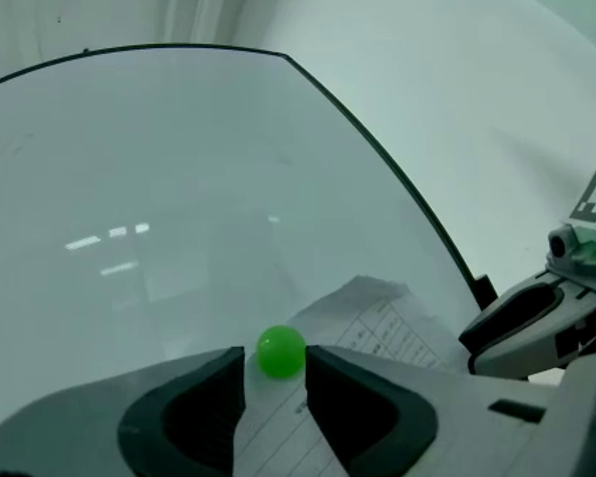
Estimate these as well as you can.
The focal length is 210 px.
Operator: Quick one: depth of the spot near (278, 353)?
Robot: It's 11.0 cm away.
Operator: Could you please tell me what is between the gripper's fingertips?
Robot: A bright green ball
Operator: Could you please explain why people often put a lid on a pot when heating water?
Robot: A lid keeps the heat in, so the water boils sooner.
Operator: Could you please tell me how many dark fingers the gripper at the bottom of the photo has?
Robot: The gripper has two dark fingers.
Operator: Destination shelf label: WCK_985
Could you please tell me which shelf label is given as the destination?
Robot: WCK_985
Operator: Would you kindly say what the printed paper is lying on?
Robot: The printed paper is lying on a glossy white surface.
